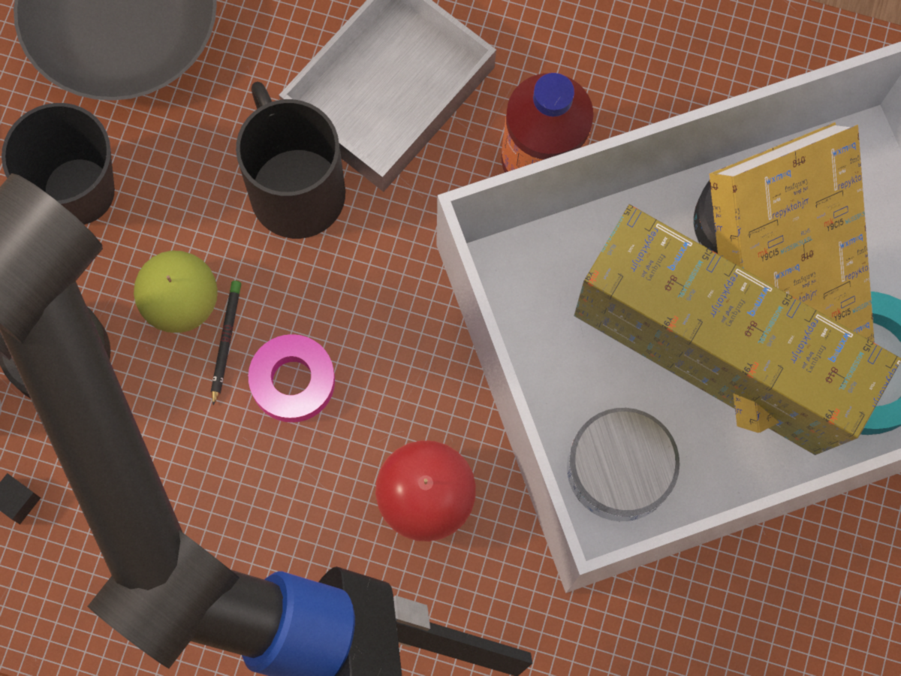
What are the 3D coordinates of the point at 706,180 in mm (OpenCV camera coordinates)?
(212, -130, 1354)

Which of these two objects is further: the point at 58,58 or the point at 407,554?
the point at 58,58

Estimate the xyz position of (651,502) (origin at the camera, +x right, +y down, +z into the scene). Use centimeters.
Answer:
(15.3, 12.6, 124.9)

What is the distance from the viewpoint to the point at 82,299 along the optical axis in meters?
0.912

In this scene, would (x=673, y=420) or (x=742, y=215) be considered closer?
(x=742, y=215)

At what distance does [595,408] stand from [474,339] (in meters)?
0.111

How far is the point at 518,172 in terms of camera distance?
48.39 inches

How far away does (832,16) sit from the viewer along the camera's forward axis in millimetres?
1398

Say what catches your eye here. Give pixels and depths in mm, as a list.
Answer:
- can (622,464): 1256 mm
- pen (225,339): 1308 mm

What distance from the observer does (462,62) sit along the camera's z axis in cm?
137.8

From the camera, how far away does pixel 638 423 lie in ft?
4.150

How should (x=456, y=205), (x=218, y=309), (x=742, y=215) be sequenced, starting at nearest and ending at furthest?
1. (x=742, y=215)
2. (x=456, y=205)
3. (x=218, y=309)

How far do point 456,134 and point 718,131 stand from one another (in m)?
0.219

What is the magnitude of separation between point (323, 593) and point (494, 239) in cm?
40.4

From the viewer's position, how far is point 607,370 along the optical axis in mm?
1311

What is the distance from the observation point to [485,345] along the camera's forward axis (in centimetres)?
124.3

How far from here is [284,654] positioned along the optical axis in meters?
1.012

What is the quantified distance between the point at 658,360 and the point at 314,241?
29.7cm
